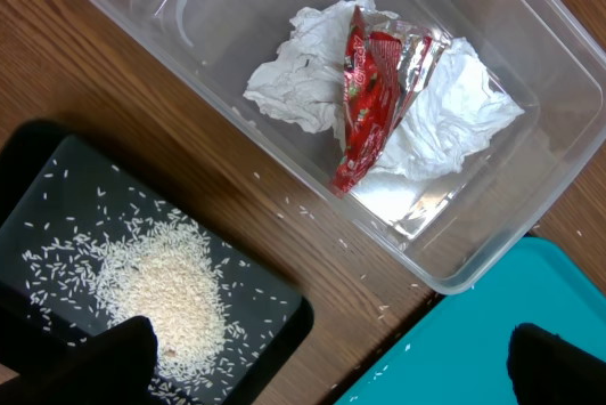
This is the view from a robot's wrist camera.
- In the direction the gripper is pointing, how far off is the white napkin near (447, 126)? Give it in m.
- 0.237 m.
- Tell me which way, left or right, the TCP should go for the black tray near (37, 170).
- Should be left.
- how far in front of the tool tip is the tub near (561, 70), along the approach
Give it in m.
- Roughly 0.212 m.
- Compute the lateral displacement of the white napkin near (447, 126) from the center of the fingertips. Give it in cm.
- Roughly 9.5 cm to the right.
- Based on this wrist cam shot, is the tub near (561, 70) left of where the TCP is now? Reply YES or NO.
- NO.
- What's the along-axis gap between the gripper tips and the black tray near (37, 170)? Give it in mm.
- Roughly 216 mm ahead of the tips.
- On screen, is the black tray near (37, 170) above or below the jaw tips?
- The black tray near (37, 170) appears above the jaw tips in the photo.
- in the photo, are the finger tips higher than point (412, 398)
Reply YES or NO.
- YES.
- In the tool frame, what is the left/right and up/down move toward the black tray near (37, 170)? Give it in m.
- Move 0.248 m to the left and 0.036 m down.
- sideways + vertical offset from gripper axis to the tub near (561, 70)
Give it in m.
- The in-plane displacement from the gripper axis to the tub near (561, 70) amounts to 0.165 m to the right and 0.044 m up.
